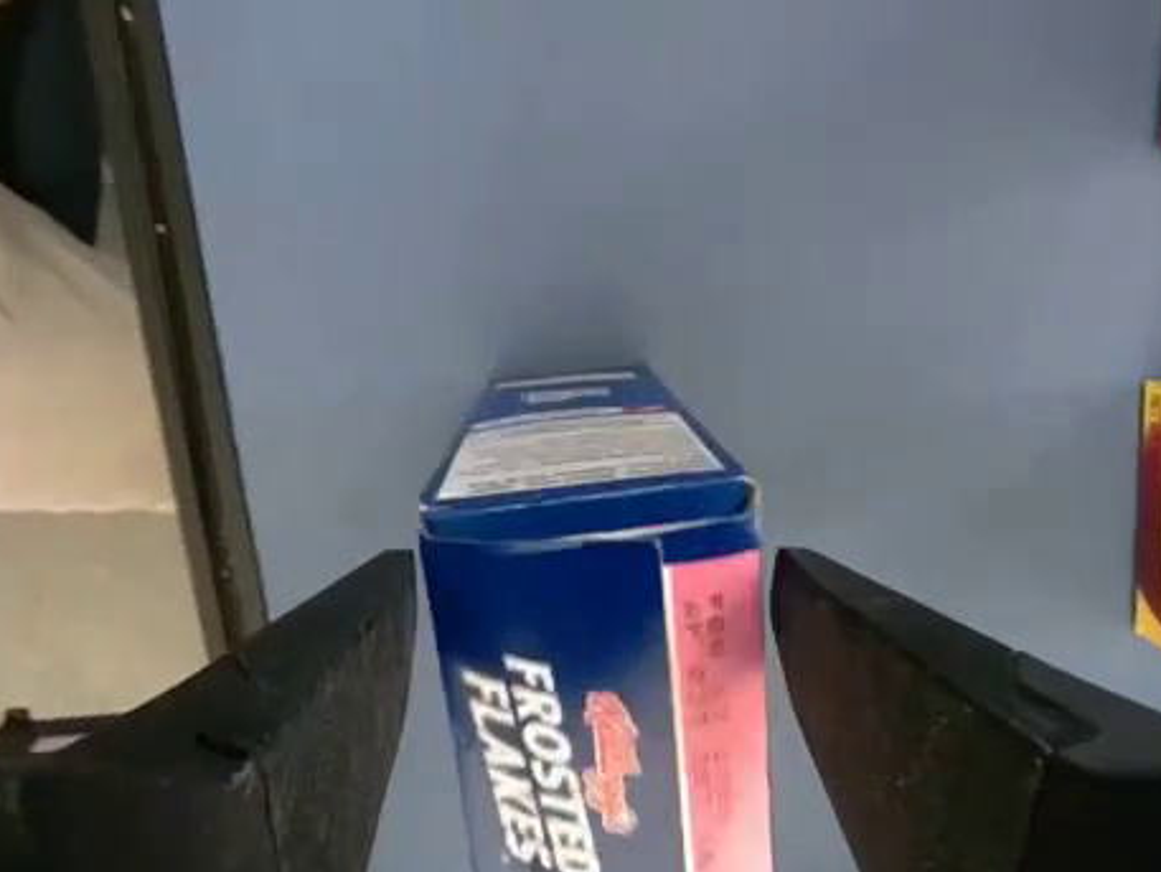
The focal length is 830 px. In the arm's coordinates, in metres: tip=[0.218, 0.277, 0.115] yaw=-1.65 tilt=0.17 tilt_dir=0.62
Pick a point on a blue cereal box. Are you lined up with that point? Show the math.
Blue cereal box: pixel (593, 634)
Going straight down, the gripper lands at: (613, 595)
Error right in the picture ≈ -0.003 m
Error up in the picture ≈ 0.000 m
Picture right, in the arm's axes = (cos(yaw), sin(yaw)) = (cos(-1.65), sin(-1.65)) = (-0.079, -0.997)
Picture up, in the arm's axes = (-sin(yaw), cos(yaw)) = (0.997, -0.079)
Move = error right * picture right + error up * picture up = -0.003 * (-0.079, -0.997) + 0.000 * (0.997, -0.079) = (0.000, 0.003) m
Goal = tip + move = (0.218, 0.277) + (0.000, 0.003) = (0.218, 0.280) m
Length of the move = sqrt(0.000^2 + 0.003^2) = 0.003 m
Lined up (within 0.02 m)? 0.003 < 0.02, so yes
